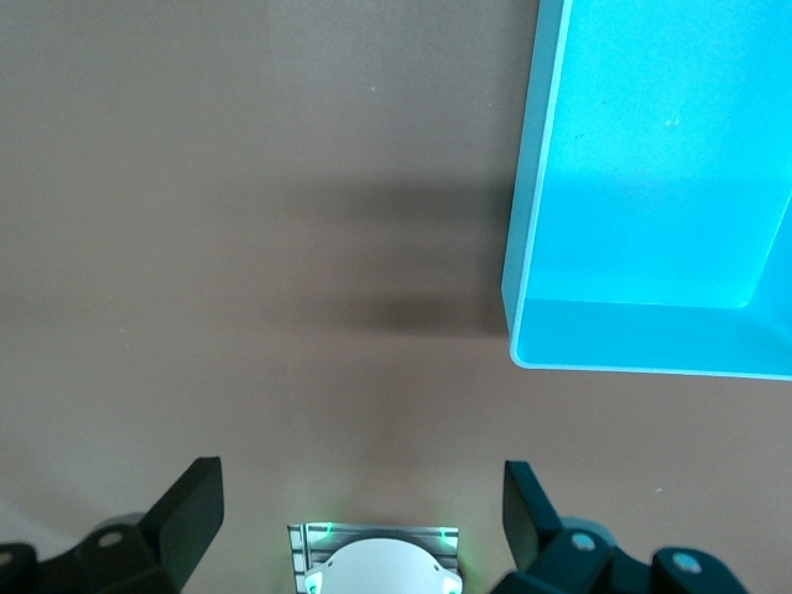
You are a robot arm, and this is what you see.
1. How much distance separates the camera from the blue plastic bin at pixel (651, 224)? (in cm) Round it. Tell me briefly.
Roughly 39cm from the viewpoint.
